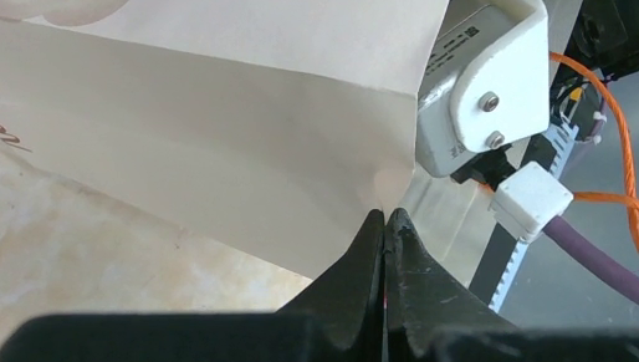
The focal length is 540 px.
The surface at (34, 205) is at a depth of 32 centimetres.
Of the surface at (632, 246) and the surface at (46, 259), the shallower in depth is the surface at (46, 259).
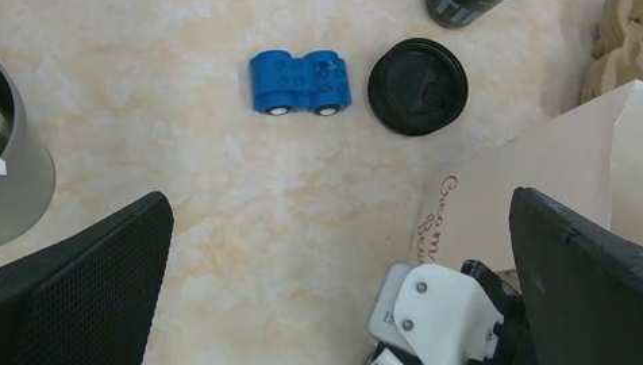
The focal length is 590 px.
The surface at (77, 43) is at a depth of 52 centimetres.
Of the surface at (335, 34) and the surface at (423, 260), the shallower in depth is the surface at (423, 260).
